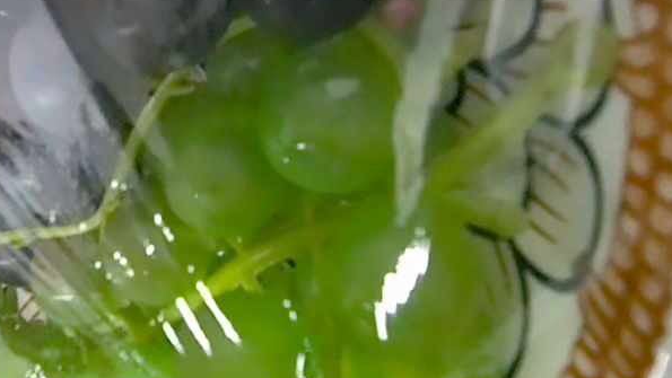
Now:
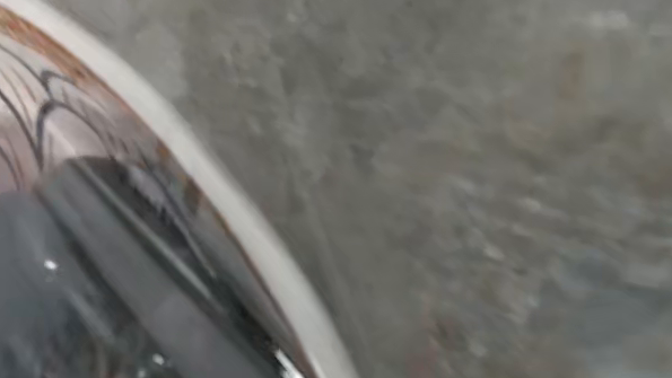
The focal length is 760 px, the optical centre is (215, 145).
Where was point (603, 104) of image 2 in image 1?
out of view
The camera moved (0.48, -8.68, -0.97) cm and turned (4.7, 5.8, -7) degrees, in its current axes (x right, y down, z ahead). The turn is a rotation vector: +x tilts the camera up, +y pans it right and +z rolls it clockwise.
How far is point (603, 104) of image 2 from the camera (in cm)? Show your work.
In image 1: out of view, so can't triangulate
Depth: about 10.2 cm
